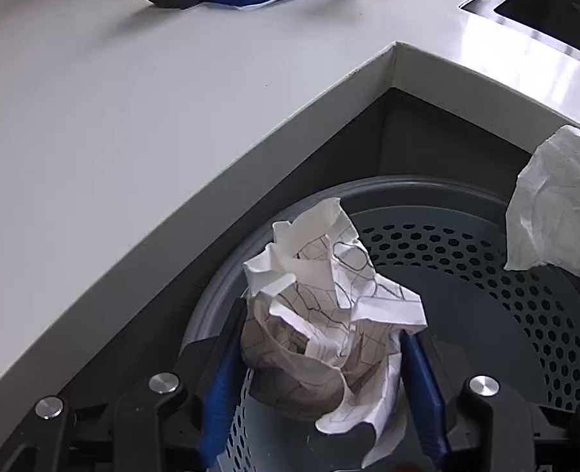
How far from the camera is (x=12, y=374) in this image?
0.402 feet

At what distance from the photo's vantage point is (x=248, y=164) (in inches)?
7.09

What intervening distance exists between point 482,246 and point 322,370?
8.64 inches

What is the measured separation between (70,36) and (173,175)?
9.33 inches

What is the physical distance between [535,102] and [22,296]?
28.0 centimetres

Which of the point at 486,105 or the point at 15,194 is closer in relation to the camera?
the point at 15,194

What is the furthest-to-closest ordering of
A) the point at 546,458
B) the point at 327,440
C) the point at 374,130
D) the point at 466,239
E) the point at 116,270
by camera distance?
1. the point at 327,440
2. the point at 374,130
3. the point at 466,239
4. the point at 116,270
5. the point at 546,458

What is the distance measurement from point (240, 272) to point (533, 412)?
16.9 cm

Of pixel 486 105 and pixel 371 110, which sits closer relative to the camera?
pixel 486 105

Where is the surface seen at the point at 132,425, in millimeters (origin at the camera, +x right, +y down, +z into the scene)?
(-30, 36, 65)

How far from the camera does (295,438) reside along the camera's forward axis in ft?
1.18

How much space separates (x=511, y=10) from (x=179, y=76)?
0.32 metres

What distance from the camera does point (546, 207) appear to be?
148 mm

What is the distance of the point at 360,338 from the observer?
0.09 metres

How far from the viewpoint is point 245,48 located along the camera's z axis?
0.757 ft

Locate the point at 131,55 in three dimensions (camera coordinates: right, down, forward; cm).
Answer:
(-11.3, -12.2, 24.0)

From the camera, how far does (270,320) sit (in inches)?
3.49

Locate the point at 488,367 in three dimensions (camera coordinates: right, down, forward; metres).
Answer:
(0.177, 0.122, 0.313)

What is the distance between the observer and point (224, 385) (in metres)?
0.08

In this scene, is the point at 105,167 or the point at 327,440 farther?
the point at 327,440

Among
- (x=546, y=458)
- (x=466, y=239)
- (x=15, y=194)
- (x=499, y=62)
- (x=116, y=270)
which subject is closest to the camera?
(x=546, y=458)

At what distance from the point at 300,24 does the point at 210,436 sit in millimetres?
255

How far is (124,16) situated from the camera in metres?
0.29
